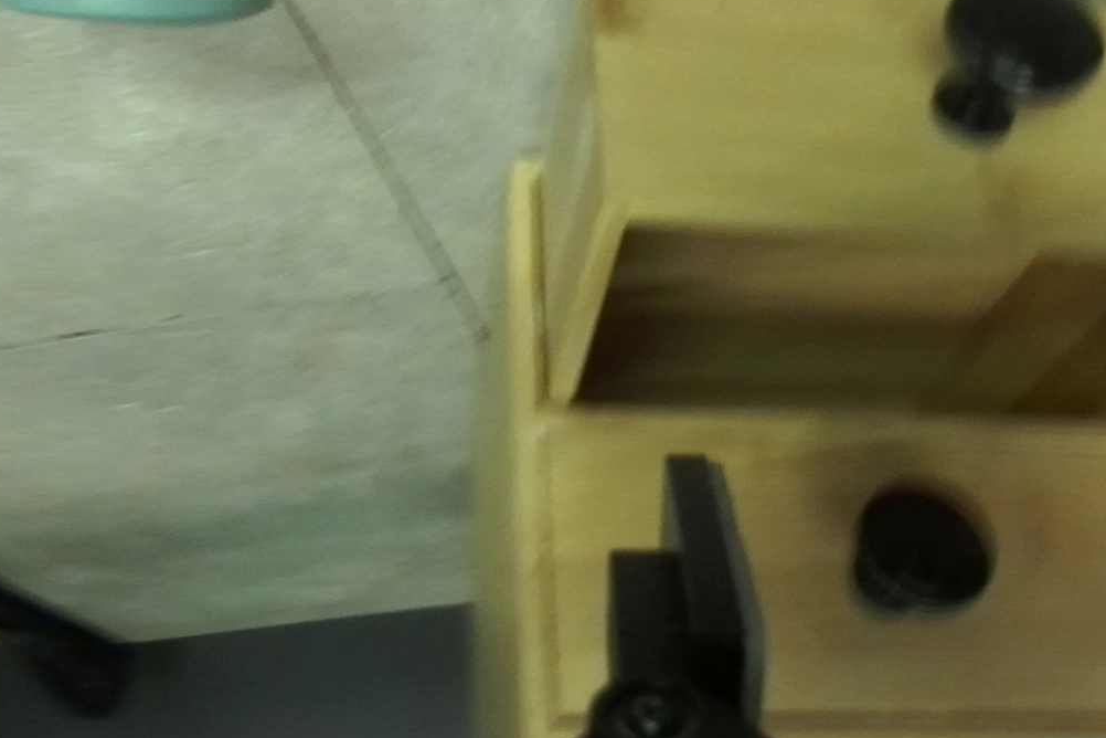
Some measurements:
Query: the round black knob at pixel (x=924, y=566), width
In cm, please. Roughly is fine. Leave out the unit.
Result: 3
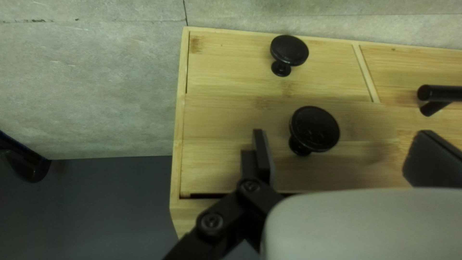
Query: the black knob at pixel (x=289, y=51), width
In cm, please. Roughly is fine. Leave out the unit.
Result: 3
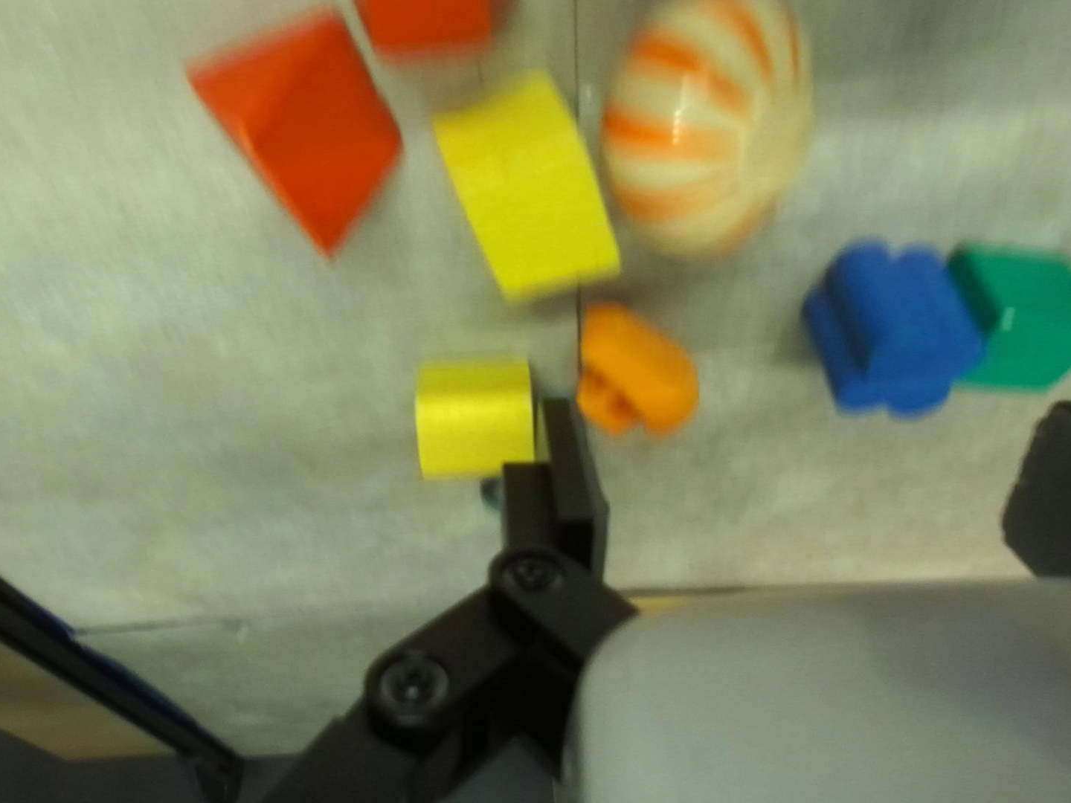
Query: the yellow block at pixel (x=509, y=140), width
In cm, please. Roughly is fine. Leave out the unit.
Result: 3
